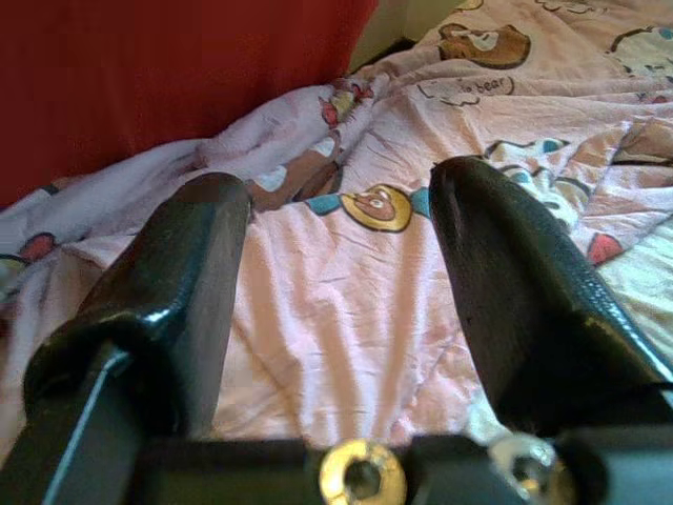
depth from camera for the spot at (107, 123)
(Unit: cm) 41.5 cm
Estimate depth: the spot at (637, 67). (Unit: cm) 76.7 cm
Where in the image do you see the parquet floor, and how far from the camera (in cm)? Parquet floor not visible
